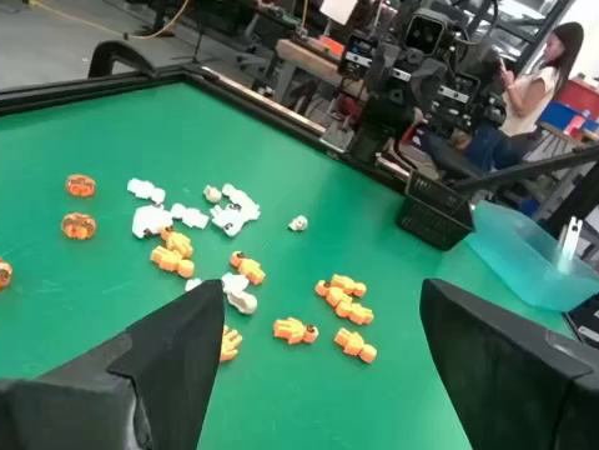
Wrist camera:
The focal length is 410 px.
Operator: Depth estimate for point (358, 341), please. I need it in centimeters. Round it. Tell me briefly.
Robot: Relative to the camera, point (358, 341) sits at a depth of 32 cm.
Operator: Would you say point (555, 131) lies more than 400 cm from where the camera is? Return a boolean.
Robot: False
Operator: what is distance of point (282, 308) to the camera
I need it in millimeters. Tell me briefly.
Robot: From the viewpoint of this photo, point (282, 308) is 332 mm away.
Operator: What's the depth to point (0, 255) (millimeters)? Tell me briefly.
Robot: Along the camera's viewing axis, point (0, 255) is 251 mm out.
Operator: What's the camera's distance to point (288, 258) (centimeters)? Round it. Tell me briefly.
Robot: Along the camera's viewing axis, point (288, 258) is 40 cm out.
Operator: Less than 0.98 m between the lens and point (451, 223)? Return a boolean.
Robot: True
